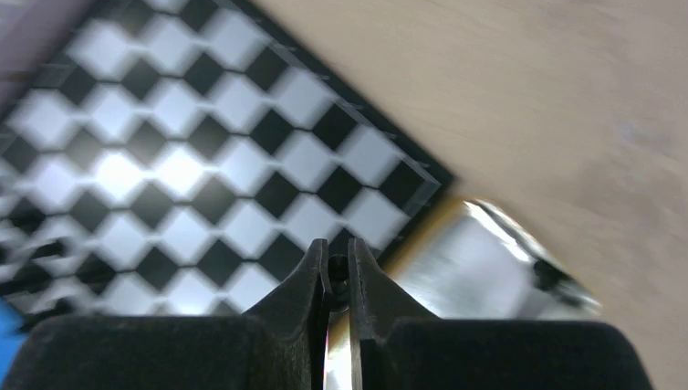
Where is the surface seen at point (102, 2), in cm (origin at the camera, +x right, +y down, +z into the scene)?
(-17.0, -13.6, 27.9)

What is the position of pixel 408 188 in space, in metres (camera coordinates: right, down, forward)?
(0.046, -0.004, 0.283)

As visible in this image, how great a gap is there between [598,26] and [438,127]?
0.144 metres

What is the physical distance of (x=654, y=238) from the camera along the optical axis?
11.94 inches

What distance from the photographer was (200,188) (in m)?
0.281

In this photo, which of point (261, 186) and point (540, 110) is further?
point (540, 110)

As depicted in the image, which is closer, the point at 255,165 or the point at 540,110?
the point at 255,165

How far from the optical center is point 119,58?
0.279 m

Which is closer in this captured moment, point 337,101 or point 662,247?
point 337,101

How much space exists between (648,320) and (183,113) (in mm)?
384

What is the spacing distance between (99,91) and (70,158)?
0.052 meters

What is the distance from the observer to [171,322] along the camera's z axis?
33 mm

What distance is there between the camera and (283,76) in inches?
11.06

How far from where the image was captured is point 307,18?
0.976 ft

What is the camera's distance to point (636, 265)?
0.303 metres

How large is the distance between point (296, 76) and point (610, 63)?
0.239m

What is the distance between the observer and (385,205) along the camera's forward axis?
0.283 metres

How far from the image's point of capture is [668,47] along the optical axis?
303mm

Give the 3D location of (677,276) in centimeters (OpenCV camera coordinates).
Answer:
(26.0, 6.3, 30.4)

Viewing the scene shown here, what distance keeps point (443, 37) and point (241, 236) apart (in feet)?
0.685

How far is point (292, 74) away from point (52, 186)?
0.189 m
